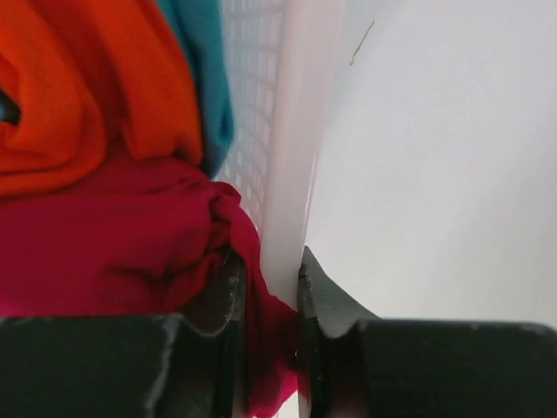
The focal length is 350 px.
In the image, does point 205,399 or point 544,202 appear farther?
point 544,202

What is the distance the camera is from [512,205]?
0.824ft

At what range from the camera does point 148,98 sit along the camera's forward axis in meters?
0.130

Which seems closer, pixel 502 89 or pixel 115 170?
pixel 115 170

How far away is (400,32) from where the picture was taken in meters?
0.191

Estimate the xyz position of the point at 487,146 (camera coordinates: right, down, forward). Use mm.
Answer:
(138, -41, 228)

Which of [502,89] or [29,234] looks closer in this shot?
[29,234]

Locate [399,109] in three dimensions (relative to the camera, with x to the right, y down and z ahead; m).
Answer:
(0.072, -0.059, 0.209)

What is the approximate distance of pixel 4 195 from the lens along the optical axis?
12.8cm

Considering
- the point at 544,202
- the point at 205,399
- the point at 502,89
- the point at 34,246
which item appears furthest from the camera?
the point at 544,202

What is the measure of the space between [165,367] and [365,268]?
0.236 metres

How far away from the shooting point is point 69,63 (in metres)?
0.125

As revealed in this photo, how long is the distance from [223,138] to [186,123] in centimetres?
1.9

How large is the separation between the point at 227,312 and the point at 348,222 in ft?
0.552

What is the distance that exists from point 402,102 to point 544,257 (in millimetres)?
188

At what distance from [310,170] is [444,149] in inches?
6.56

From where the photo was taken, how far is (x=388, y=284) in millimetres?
264

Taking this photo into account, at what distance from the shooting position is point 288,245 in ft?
0.332

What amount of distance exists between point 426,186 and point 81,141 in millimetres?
202

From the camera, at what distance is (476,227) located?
0.834ft

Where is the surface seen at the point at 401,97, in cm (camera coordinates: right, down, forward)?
(7.3, -6.6, 20.6)

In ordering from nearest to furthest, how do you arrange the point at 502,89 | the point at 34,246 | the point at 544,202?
the point at 34,246 → the point at 502,89 → the point at 544,202

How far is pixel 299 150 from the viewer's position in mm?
89
